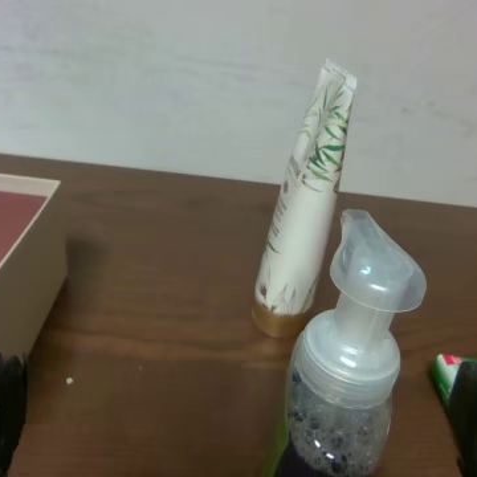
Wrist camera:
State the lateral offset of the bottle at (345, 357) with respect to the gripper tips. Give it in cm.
4 to the right
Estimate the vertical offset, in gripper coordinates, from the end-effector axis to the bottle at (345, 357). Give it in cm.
4 down
